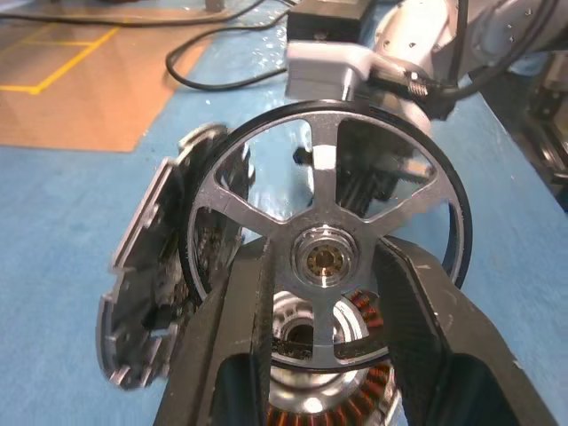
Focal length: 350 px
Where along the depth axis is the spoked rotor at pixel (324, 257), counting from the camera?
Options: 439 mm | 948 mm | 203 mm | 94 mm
94 mm

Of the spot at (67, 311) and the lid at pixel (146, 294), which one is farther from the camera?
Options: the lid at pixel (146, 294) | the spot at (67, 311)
the spot at (67, 311)

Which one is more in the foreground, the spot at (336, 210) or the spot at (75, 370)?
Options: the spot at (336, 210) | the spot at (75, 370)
the spot at (336, 210)

